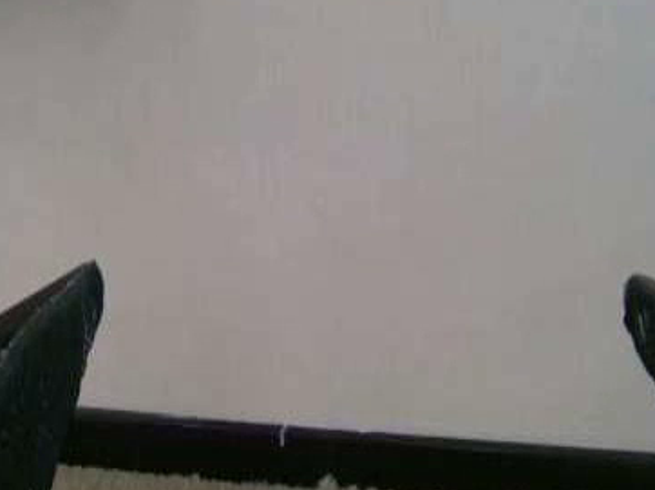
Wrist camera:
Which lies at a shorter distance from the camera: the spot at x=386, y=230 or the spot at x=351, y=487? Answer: The spot at x=386, y=230
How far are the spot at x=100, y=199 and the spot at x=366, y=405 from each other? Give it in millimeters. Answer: 262 millimetres
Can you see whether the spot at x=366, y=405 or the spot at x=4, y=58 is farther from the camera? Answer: The spot at x=366, y=405
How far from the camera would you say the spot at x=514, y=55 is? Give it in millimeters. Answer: 420 millimetres
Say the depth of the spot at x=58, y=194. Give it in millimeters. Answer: 461 millimetres
